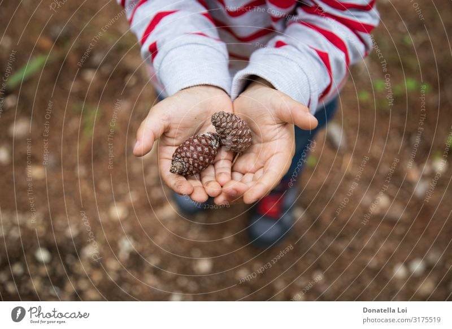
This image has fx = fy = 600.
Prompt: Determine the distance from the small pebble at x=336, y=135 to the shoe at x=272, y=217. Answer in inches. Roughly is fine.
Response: Roughly 9 inches in a straight line.

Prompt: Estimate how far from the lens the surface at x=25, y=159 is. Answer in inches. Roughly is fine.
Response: 46 inches from the camera.

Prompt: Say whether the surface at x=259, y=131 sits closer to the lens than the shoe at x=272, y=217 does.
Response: yep

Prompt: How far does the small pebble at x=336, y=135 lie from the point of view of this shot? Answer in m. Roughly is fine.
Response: The camera is 1.21 meters from the small pebble at x=336, y=135.

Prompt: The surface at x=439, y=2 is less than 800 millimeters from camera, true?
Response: nope

